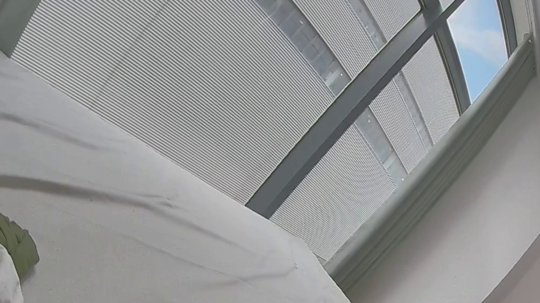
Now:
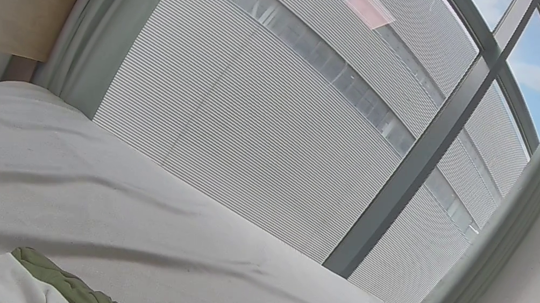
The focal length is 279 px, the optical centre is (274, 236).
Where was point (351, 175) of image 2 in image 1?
[277, 116]
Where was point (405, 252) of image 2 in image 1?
[328, 194]
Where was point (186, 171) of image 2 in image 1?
[107, 106]
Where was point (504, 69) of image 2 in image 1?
[443, 28]
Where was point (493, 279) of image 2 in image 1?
[414, 226]
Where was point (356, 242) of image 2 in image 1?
[279, 182]
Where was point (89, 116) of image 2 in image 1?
[7, 52]
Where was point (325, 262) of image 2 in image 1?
[248, 202]
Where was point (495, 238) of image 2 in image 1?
[417, 188]
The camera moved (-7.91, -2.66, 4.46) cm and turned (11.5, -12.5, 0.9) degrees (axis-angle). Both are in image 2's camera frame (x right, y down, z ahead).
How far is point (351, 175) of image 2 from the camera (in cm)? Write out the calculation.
Same point in image 1: (277, 116)
Lens distortion: too large to triangulate
Depth by eye ~ 133.5 cm
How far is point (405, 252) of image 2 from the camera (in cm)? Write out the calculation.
Same point in image 1: (328, 194)
Lens distortion: too large to triangulate
Depth by eye ~ 150.4 cm
